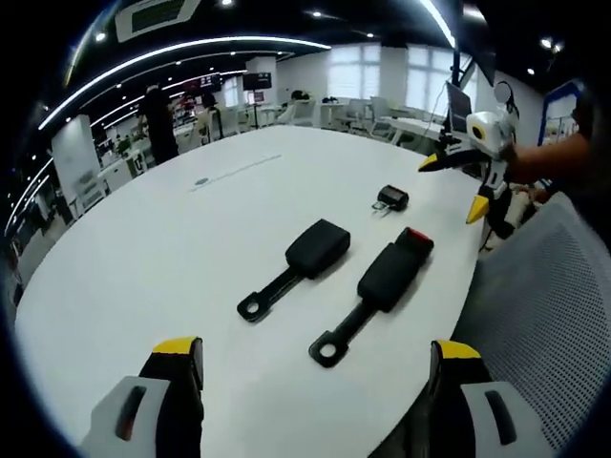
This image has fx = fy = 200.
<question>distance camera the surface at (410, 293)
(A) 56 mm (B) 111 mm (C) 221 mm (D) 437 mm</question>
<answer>C</answer>
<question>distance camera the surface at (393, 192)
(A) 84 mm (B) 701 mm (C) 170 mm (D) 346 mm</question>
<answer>D</answer>
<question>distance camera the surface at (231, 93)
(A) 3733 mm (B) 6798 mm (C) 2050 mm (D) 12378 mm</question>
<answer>A</answer>
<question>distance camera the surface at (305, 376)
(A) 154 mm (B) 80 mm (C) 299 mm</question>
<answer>A</answer>
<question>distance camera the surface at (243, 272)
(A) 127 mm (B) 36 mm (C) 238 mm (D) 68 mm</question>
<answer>C</answer>
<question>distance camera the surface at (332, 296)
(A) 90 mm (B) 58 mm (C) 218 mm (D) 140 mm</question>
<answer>C</answer>
